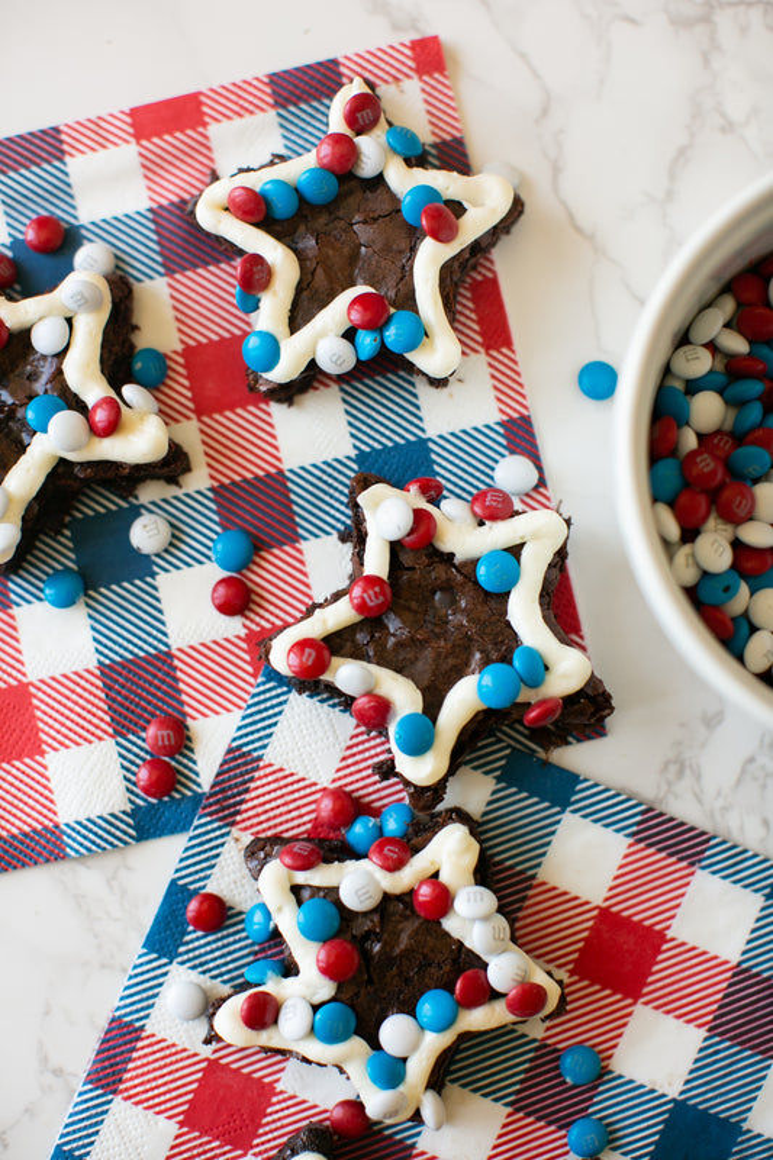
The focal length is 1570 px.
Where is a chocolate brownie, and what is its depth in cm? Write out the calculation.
Position in the image: (444, 637)
Edges: (270, 637), (598, 677)
Size in pixels = sqrt((598 - 270)**2 + (677 - 637)**2) = 330 px
Physical size ~ 10.1 cm
Distance from the camera = focal length * physical size / size in pixels = 1570 * 10.1 / 330 = 48.1 cm
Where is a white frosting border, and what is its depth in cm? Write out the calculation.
Position in the image: (425, 266)
Edges: (208, 231), (506, 210)
Size in pixels = sqrt((506 - 208)**2 + (231 - 210)**2) = 299 px
Physical size ~ 9.4 cm
Distance from the camera = focal length * physical size / size in pixels = 1570 * 9.4 / 299 = 49.4 cm
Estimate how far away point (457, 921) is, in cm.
47.3
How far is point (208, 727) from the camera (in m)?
0.504
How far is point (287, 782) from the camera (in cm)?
50.0
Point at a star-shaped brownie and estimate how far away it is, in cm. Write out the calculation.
Position in the image: (383, 959)
Edges: (354, 822), (427, 1124)
Size in pixels = sqrt((427 - 354)**2 + (1124 - 822)**2) = 311 px
Physical size ~ 9.4 cm
Distance from the camera = focal length * physical size / size in pixels = 1570 * 9.4 / 311 = 47.5 cm
